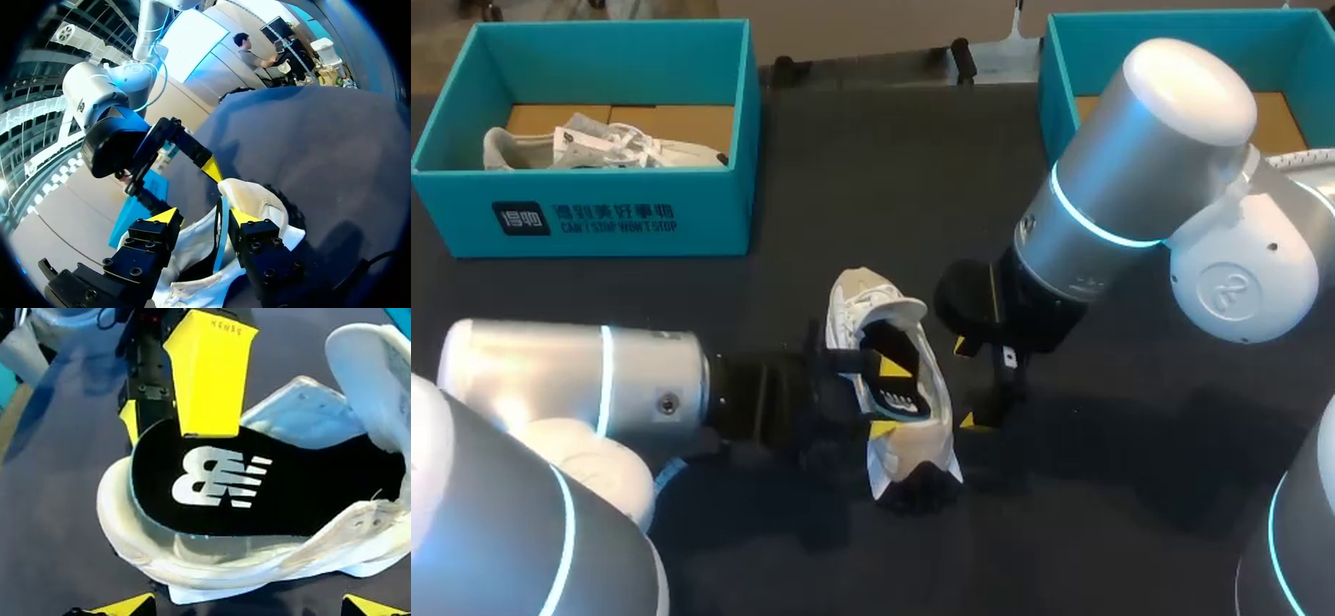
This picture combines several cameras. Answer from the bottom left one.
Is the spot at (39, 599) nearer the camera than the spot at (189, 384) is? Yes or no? No
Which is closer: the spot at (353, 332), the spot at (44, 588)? The spot at (353, 332)
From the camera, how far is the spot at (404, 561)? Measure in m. 0.162 m
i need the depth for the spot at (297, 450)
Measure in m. 0.149 m
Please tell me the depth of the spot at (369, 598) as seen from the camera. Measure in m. 0.155 m
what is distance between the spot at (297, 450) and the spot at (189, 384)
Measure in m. 0.090 m
